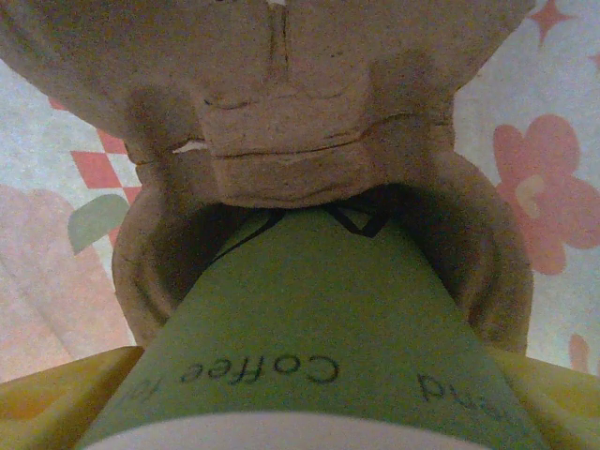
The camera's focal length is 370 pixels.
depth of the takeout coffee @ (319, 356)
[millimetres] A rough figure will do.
about 52 millimetres
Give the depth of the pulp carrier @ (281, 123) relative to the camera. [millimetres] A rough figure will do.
about 73 millimetres
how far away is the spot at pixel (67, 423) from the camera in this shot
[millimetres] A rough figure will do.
about 63 millimetres
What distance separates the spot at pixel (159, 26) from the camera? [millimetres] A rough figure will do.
about 65 millimetres
